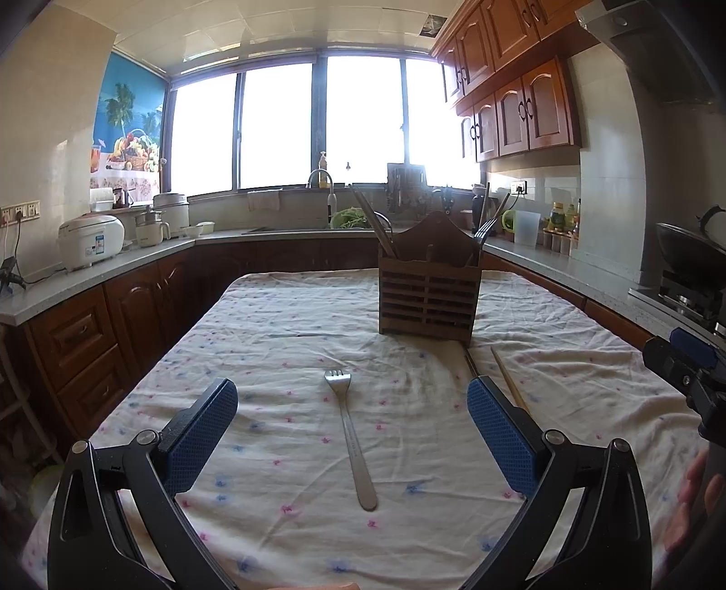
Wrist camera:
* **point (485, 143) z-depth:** 140 cm
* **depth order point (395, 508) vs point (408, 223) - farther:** point (408, 223)
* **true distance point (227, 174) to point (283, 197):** 60 cm
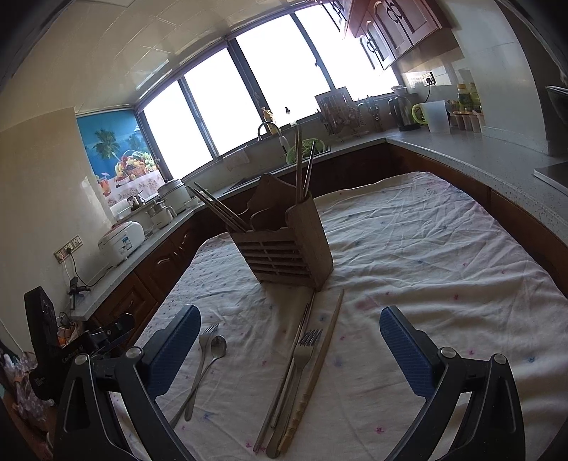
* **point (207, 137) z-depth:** 196 cm
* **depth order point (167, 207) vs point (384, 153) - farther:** point (167, 207)
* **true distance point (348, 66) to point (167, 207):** 198 cm
